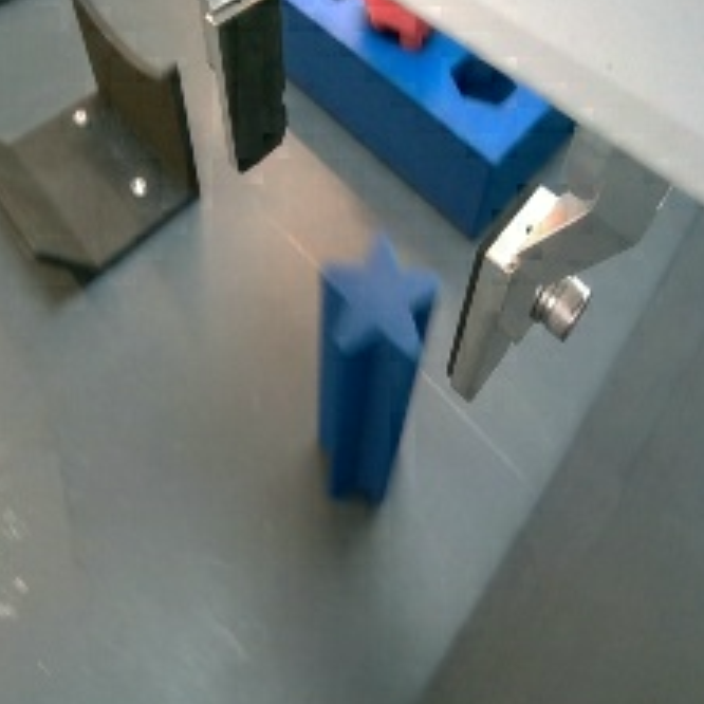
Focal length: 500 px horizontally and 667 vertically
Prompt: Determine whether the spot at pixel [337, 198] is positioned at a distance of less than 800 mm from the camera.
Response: yes

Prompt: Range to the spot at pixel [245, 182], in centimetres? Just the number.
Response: 33.9

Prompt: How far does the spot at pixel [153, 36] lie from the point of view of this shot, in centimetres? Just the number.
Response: 40.8

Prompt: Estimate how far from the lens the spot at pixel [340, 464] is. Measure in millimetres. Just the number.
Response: 224

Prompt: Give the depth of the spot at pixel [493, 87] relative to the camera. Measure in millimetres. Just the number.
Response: 357

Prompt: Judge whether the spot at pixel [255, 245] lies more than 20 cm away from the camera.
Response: yes

